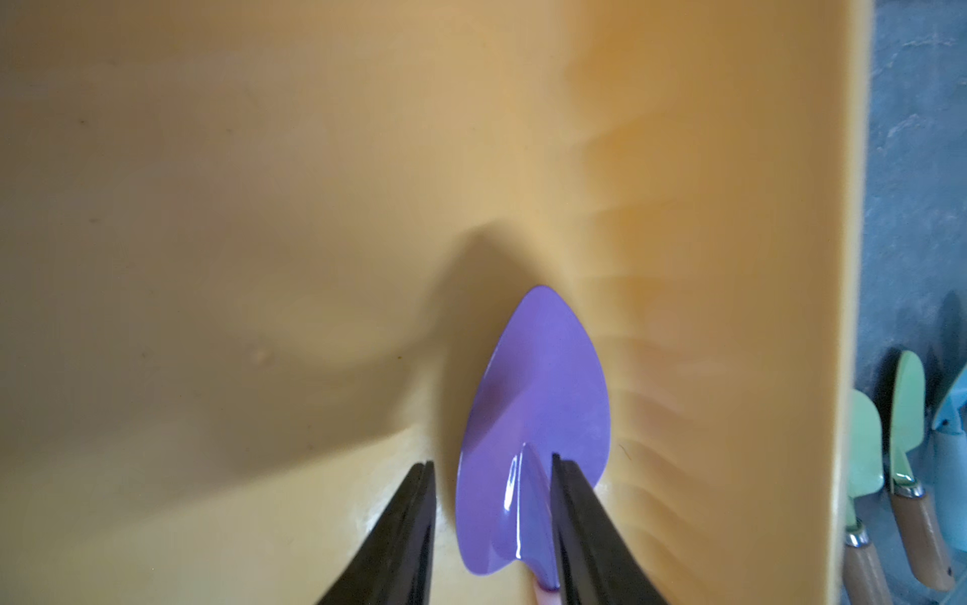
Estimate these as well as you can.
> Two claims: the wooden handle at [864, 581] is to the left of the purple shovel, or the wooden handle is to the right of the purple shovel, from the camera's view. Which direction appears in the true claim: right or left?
right
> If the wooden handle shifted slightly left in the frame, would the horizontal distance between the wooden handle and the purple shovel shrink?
yes
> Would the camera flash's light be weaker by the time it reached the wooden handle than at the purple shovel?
yes
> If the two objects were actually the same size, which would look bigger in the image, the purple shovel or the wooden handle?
the purple shovel
